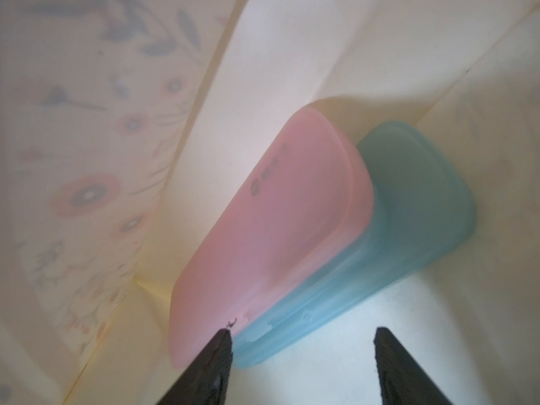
### Project the fingertip-to-pink case at 274,231 vector onto the approach axis: how long is it? Reply in plain English.
Still 4.1cm.

### For a straight-on approach to the pink case at 274,231, what lateral and vertical repositioning does the gripper need first? Reply in plain English.
Shift 1.6cm left and 2.4cm up.

